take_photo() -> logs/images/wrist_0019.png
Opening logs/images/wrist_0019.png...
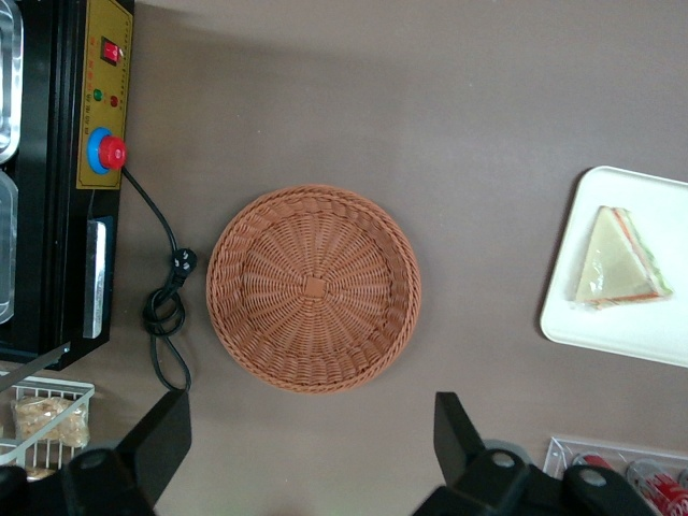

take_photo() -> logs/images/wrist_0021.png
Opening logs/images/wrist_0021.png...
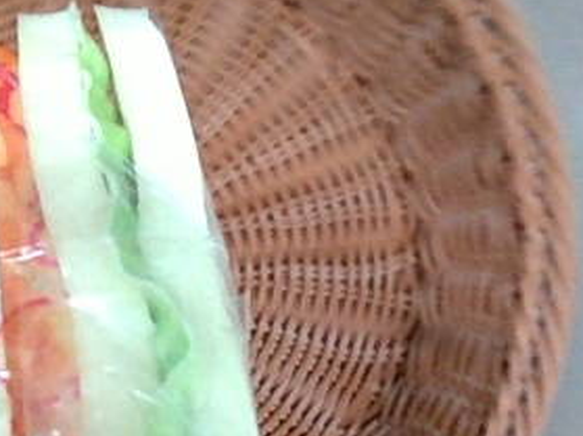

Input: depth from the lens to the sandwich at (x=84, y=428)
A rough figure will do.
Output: about 4 inches
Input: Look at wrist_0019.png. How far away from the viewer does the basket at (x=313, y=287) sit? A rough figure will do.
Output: about 24 inches
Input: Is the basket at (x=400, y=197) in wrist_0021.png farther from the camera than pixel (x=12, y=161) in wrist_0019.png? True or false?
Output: false
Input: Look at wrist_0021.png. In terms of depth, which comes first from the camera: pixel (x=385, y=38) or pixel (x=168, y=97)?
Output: pixel (x=168, y=97)
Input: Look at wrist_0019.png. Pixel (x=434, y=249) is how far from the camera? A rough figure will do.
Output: about 24 inches
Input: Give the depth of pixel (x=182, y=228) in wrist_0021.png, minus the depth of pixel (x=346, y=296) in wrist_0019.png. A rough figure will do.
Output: -20 inches
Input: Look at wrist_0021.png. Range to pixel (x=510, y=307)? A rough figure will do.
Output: about 10 inches
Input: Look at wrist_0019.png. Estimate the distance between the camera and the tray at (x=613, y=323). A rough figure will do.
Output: about 25 inches
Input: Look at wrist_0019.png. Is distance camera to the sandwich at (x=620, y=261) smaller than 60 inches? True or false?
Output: true
